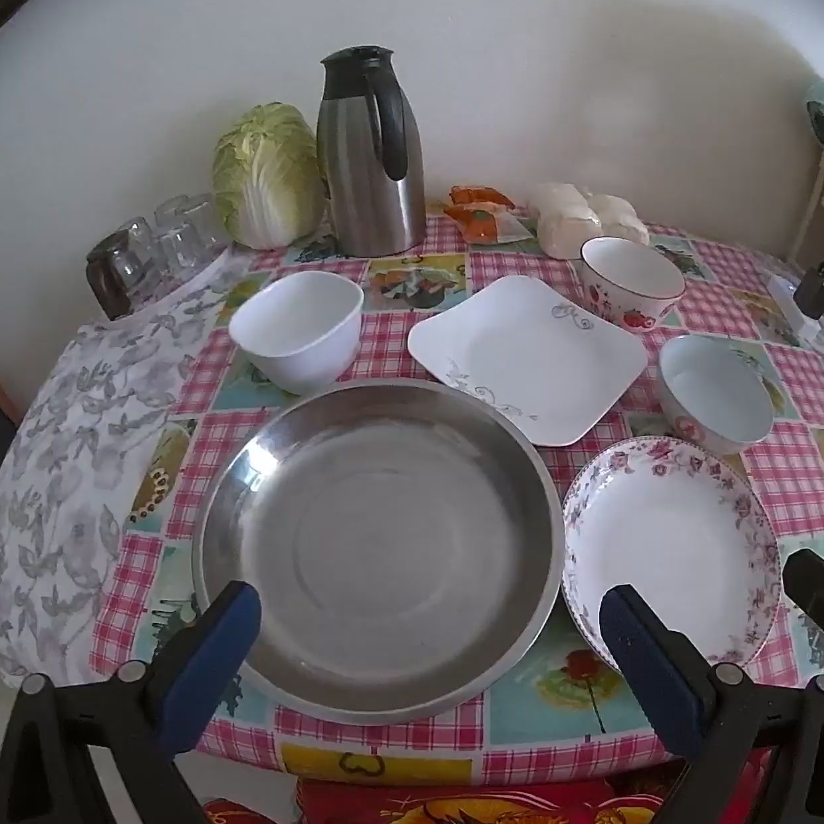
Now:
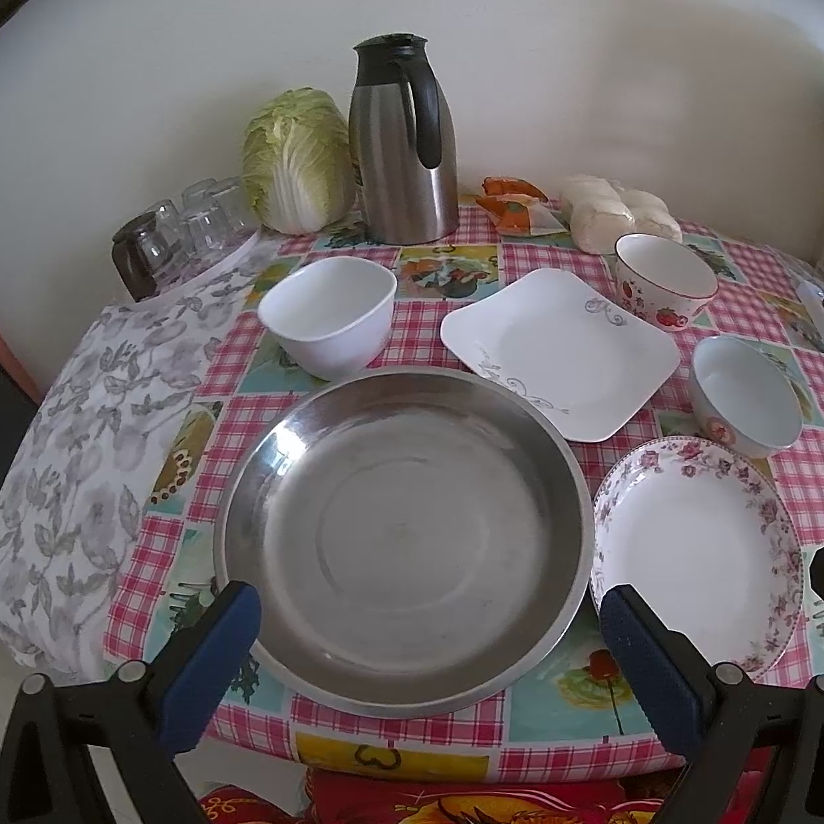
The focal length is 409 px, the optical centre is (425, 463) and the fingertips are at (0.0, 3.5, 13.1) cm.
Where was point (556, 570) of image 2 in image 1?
[530, 574]
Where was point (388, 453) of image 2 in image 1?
[359, 465]
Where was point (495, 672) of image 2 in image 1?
[472, 676]
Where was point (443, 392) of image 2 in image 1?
[412, 403]
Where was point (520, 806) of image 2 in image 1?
[505, 807]
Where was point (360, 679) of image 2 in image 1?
[341, 688]
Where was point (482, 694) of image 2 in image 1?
[461, 698]
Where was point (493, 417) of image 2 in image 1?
[461, 426]
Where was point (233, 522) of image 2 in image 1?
[210, 539]
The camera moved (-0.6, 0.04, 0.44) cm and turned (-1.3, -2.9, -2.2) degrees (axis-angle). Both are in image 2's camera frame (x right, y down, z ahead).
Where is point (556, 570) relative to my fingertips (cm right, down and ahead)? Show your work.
In image 1: (530, 574)
Lens distortion: too large to triangulate
Depth ≈ 22.7 cm
Right of the camera ≈ 7.7 cm
Down from the camera ≈ 6.3 cm
From the fingertips = (right, down, depth) - fingertips = (7.7, 6.3, 22.7) - (0.0, 3.5, 13.1) = (7.7, 2.8, 9.6) cm
If I closed now, would that point be between the fingertips? no
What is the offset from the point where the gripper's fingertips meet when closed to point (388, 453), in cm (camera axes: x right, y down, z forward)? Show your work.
In image 1: (359, 465)
Lens distortion: small
Without the rotation = (359, 465) rotated by (1.3, 2.9, 2.2) degrees = (380, 454)
Shift in x = 380 - 388 = -8 px, too small to triangulate
Depth ≈ 29.7 cm
Right of the camera = (x - centre x) × depth / focal length = (388 - 425) × 29.7 / 409 = -2.7 cm
Down from the camera = (y - centre y) × depth / focal length = (453 - 463) × 29.7 / 409 = -0.7 cm
From the fingertips = (right, down, depth) - fingertips = (-2.7, -0.7, 29.7) - (0.0, 3.5, 13.1) = (-2.7, -4.2, 16.6) cm
If I closed now, would that point be between the fingertips? no
